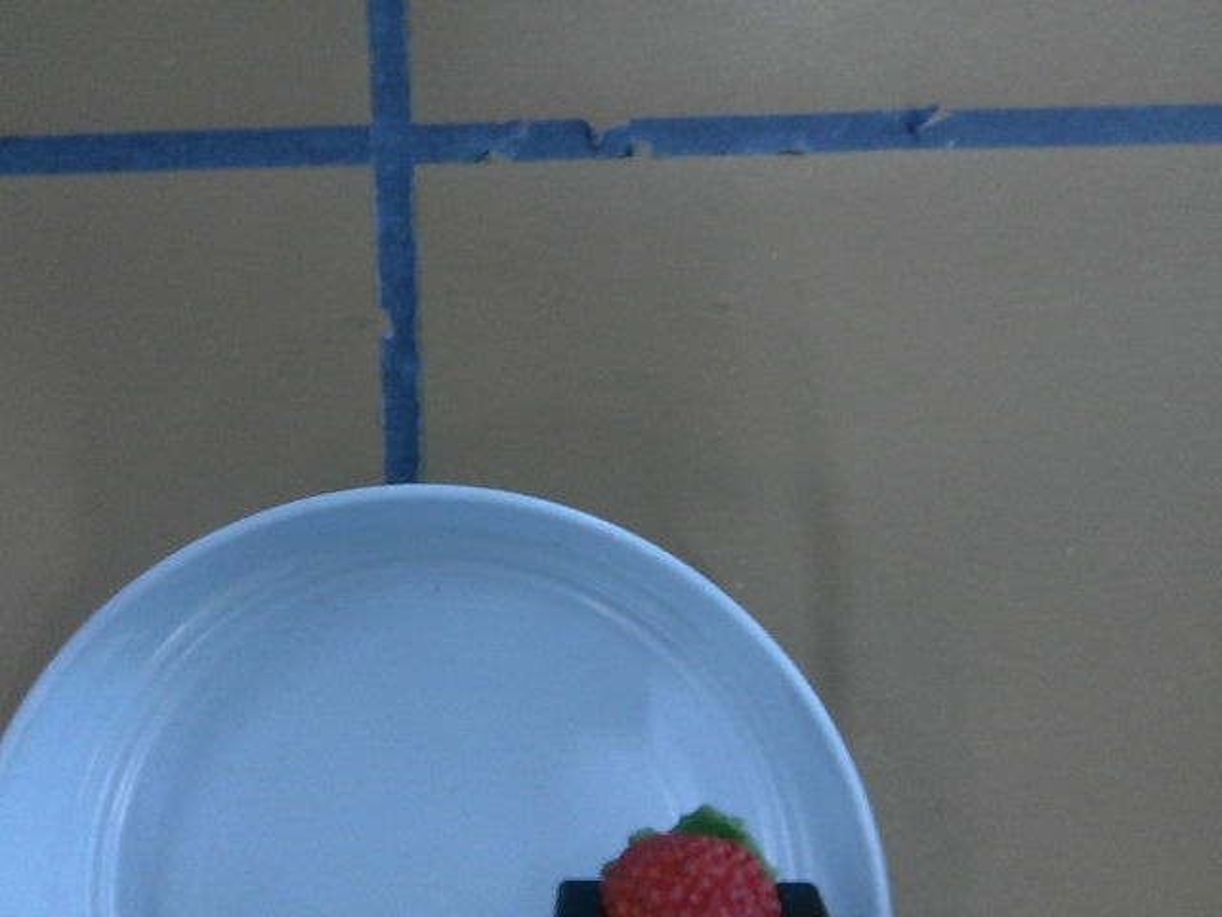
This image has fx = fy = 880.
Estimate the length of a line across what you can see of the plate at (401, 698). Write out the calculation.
True size ≈ 17.3 cm
Edges: (25, 701), (816, 701)
Apparent size = 816 − 25 = 791 px
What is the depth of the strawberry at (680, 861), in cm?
14.4
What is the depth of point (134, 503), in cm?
21.8
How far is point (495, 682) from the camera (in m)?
0.214
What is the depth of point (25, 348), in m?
0.217
